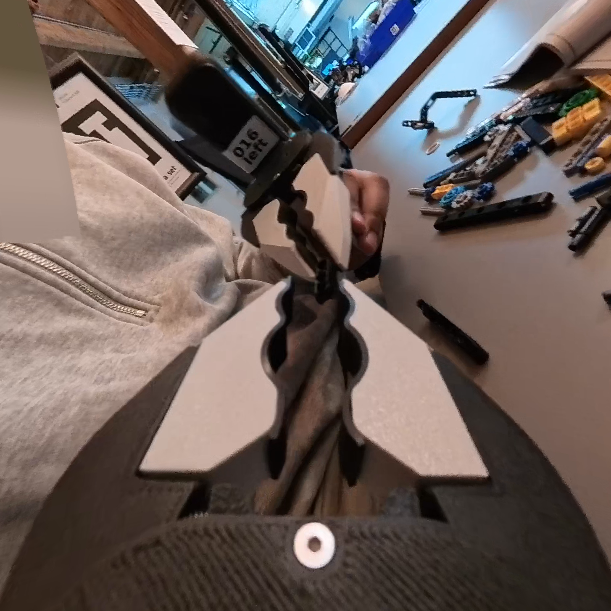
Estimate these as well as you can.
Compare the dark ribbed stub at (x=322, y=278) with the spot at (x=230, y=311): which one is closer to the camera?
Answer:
The dark ribbed stub at (x=322, y=278) is closer to the camera.
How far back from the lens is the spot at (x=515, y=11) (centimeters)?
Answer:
The depth is 47.8 centimeters.
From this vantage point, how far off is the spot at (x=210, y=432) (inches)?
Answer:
Around 2.8 inches.
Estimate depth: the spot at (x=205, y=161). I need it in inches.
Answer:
Roughly 46.9 inches from the viewpoint.
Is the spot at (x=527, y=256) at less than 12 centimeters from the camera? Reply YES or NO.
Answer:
NO.
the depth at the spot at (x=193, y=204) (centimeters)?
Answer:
I'd say 443.3 centimeters.
